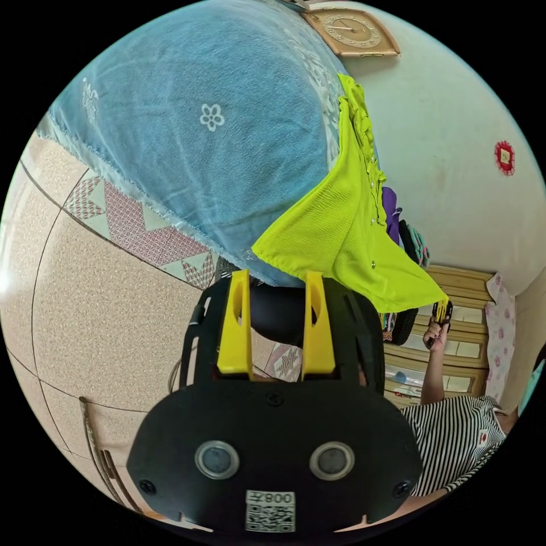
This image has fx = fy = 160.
Between the surface at x=406, y=222 and the surface at x=154, y=271, the one that comes first in depth is the surface at x=154, y=271.
Looking through the camera, the surface at x=232, y=245 is about 12.6in away.
Measured from the camera, the farther of the surface at x=265, y=243 and the surface at x=318, y=223 is the surface at x=265, y=243.
The distance from the camera to the surface at x=236, y=216 comes out to 8.1in.
Straight-line distance, the surface at x=154, y=271 to the surface at x=236, y=216: 18.9in.
The distance between the lens and the surface at x=295, y=214 is 6.4in.
